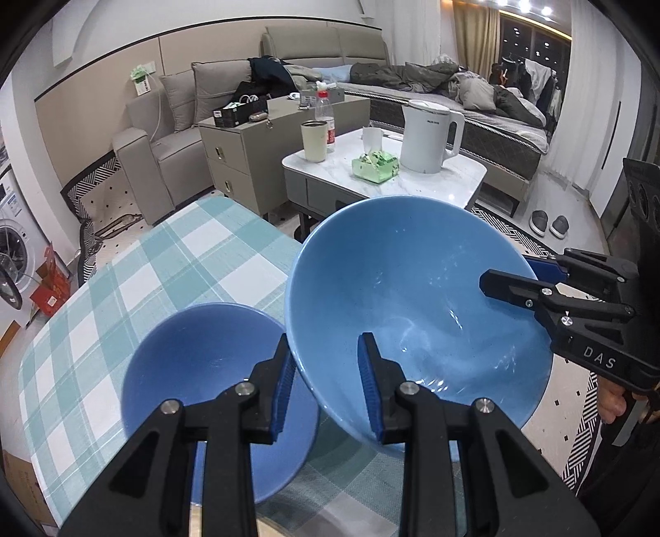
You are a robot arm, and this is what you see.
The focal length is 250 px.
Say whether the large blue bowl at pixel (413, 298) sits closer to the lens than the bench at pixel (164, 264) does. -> Yes.
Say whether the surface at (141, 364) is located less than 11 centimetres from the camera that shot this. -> No.
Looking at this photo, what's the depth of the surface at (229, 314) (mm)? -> I'd estimate 203 millimetres.
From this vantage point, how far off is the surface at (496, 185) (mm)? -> I'd estimate 1157 millimetres.
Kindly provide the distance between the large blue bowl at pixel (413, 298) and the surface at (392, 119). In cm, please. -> It comes to 156.9 centimetres.
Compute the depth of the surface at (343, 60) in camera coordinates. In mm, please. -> Roughly 1998 millimetres from the viewpoint.
